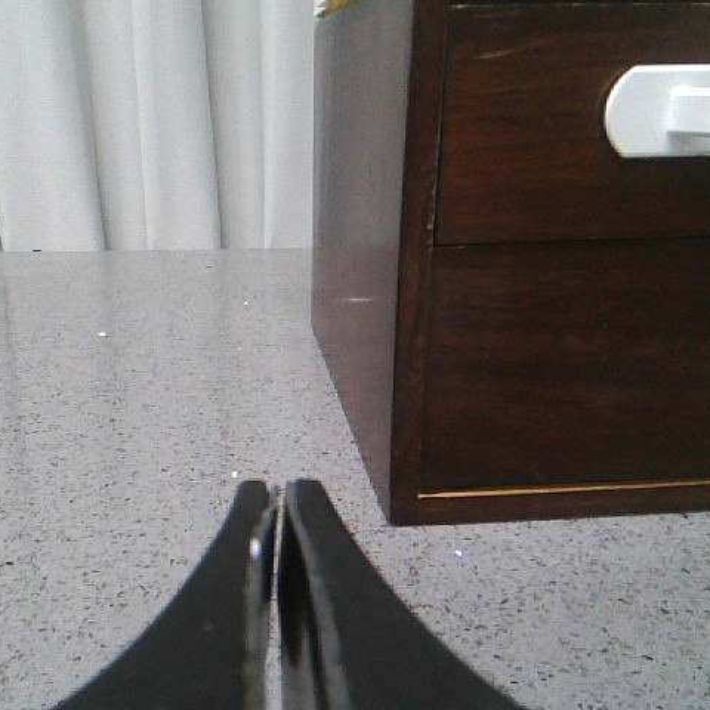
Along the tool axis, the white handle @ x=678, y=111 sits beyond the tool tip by 15.3 cm.
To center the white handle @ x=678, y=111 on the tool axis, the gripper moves 13.4 cm right and 5.3 cm up.
